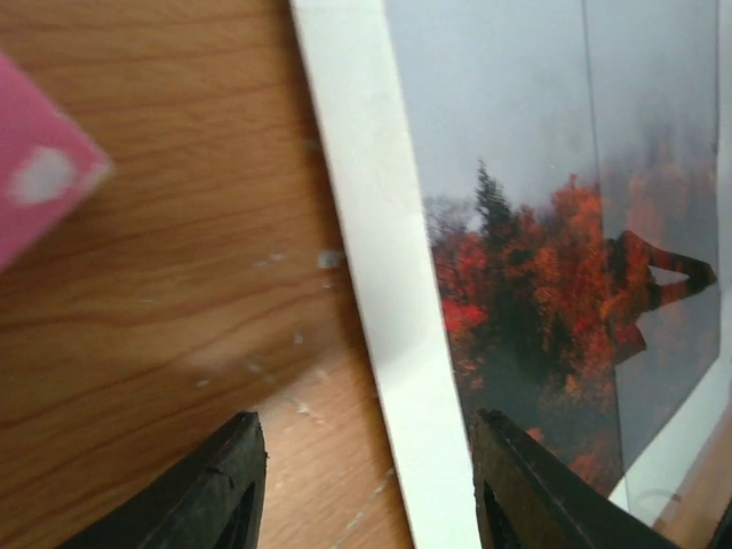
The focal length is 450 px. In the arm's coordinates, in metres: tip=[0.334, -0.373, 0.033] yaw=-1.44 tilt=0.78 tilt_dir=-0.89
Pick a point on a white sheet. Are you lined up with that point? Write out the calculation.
White sheet: pixel (378, 297)
Where the gripper would land if lowered vertically: (318, 414)
Error right in the image ≈ 0.016 m
Error up in the image ≈ 0.028 m
Image right, in the arm's axes = (cos(yaw), sin(yaw)) = (cos(-1.44), sin(-1.44)) = (0.130, -0.991)
Image up, in the arm's axes = (-sin(yaw), cos(yaw)) = (0.991, 0.130)
Move = error right × image right + error up × image up = 0.016 × (0.130, -0.991) + 0.028 × (0.991, 0.130) = (0.030, -0.012) m
Target = tip + move = (0.334, -0.373) + (0.030, -0.012) = (0.364, -0.385) m
Length of the move = √(0.030² + (-0.012)²) = 0.032 m
Lined up (within 0.02 m)? 0.032 ≥ 0.02, so no
